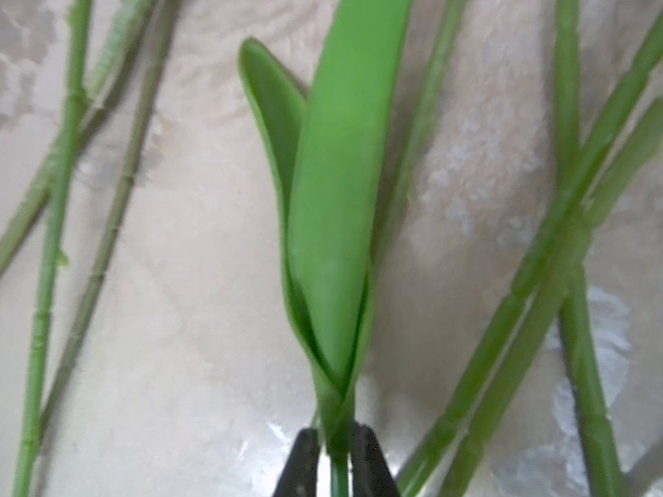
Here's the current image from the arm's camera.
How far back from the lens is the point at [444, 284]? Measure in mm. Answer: It's roughly 107 mm from the lens.
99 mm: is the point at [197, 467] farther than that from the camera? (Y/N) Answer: Y
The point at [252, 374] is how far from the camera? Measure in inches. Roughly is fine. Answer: Looks like 5 in.
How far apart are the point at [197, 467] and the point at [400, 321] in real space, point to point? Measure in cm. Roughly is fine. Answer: roughly 9 cm
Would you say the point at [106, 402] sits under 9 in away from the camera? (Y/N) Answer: Y
